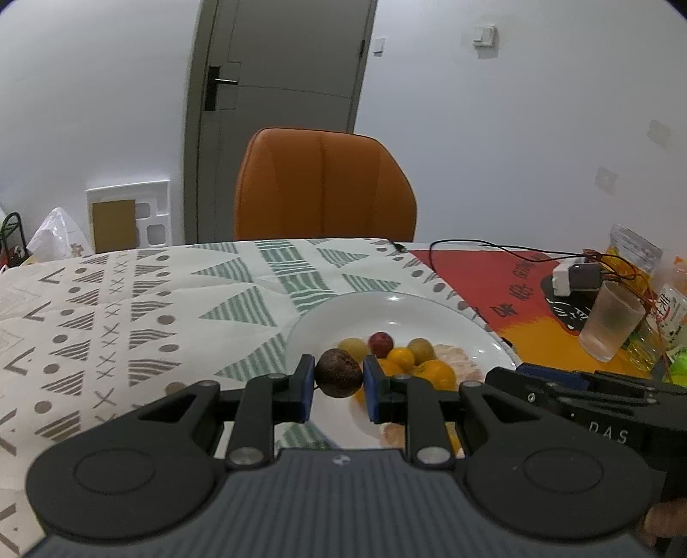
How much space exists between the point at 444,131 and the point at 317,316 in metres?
1.061

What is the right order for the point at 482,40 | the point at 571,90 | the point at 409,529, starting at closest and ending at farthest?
1. the point at 409,529
2. the point at 571,90
3. the point at 482,40

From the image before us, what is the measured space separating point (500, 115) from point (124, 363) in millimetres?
1090

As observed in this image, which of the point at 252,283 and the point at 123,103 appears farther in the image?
the point at 123,103

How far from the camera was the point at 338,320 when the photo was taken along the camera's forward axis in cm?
29.7

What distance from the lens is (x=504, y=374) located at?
0.171 metres

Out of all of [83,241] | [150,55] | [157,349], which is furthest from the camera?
[83,241]

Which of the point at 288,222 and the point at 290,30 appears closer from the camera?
the point at 288,222

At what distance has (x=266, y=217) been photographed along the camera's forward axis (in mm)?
638

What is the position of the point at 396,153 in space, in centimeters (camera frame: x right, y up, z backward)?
(24.9, 59.8, -134.0)

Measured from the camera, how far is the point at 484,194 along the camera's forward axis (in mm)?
941

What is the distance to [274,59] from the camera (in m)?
1.256

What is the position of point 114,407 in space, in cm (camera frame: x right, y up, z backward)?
(-17.4, -9.3, -18.7)

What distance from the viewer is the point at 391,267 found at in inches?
18.25

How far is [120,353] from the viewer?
234 mm

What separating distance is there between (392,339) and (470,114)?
0.981m

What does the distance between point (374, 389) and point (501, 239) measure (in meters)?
0.958

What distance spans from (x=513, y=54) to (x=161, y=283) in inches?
43.12

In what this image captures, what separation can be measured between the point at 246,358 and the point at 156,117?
1484 mm

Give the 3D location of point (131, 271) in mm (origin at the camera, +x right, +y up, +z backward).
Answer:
(-273, 20, -351)

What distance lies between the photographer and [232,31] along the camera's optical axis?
1087mm

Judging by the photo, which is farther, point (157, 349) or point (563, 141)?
point (563, 141)

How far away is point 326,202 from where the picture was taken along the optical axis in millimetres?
776
